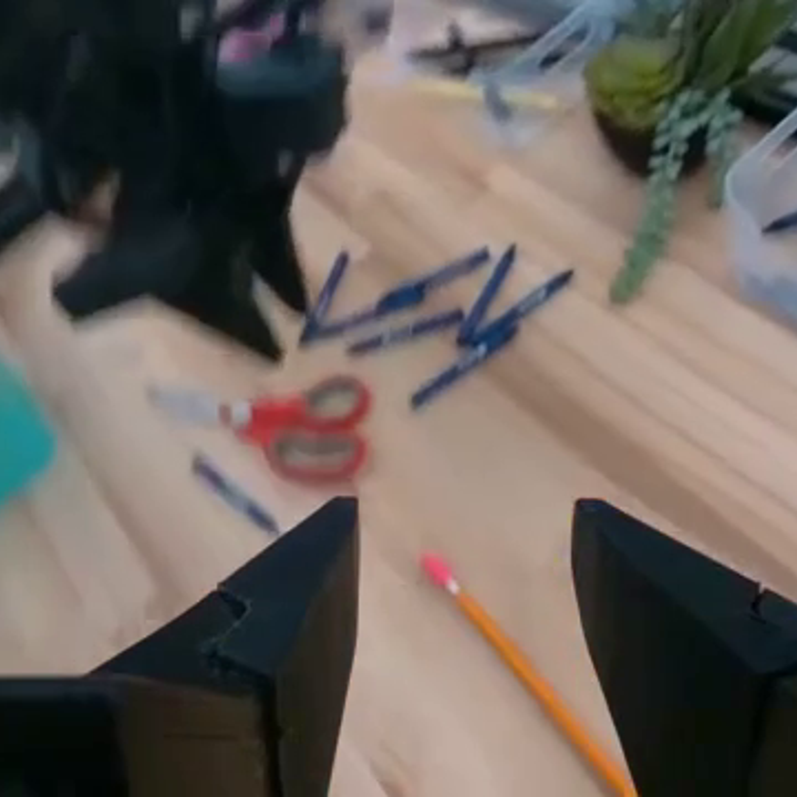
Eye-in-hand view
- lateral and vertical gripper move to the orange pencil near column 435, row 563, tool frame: 0.2 in right and 7.0 in down
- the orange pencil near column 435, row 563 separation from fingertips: 12.4 in
